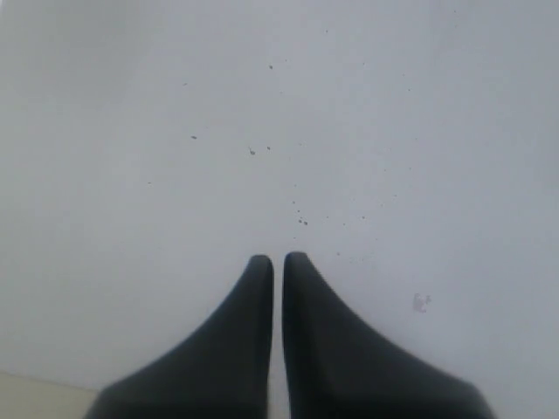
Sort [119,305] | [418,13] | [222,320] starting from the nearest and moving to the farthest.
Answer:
[222,320], [418,13], [119,305]

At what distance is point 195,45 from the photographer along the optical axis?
0.476 metres

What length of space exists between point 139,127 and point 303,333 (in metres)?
0.469

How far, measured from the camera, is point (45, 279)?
1.880ft

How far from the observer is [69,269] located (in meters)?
0.564

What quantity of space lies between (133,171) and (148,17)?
6.91 inches

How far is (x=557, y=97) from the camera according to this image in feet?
1.573

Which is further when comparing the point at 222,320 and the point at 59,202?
the point at 59,202

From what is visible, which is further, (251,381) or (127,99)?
(127,99)

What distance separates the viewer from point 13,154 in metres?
0.516

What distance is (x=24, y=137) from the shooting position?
0.510m

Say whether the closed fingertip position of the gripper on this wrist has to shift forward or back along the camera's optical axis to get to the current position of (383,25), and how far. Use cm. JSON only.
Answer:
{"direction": "forward", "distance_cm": 34.5}

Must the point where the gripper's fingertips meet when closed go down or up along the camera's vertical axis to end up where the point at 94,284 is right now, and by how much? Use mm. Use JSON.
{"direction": "down", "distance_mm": 92}

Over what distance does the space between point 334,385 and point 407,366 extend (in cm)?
1.3

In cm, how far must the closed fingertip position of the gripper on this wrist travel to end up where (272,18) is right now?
40.7

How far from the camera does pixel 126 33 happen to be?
18.67 inches

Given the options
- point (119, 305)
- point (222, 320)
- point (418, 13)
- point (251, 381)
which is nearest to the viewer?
point (251, 381)

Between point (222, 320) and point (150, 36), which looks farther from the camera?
point (150, 36)

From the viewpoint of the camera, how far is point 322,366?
0.066m

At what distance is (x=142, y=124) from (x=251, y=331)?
463 mm

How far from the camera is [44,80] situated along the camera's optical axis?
49.1cm

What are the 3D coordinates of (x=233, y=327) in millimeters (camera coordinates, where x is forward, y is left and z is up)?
(78, 8, -25)

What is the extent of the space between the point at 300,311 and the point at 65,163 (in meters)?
0.507

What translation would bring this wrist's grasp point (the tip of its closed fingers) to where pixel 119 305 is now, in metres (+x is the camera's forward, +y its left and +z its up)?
(0.458, 0.213, -0.121)

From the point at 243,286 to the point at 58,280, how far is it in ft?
1.829

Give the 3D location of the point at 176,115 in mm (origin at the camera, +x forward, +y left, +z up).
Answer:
(498, 117, 86)

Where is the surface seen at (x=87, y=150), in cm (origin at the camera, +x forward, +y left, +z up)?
(51.3, 22.5, 4.7)
